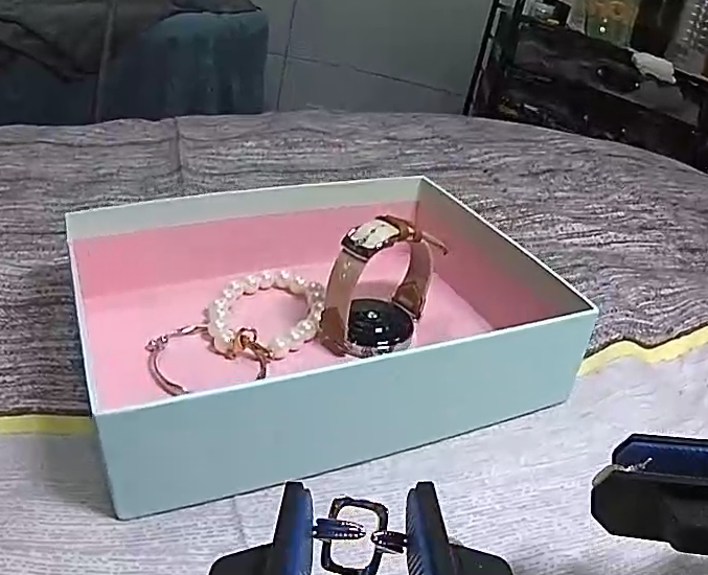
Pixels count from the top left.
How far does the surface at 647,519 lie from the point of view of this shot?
142 mm

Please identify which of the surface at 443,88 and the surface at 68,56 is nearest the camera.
the surface at 68,56

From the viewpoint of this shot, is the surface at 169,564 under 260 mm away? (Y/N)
Y

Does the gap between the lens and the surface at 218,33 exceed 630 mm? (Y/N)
Y

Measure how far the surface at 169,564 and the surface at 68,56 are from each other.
907 mm

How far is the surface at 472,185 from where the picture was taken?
486 mm

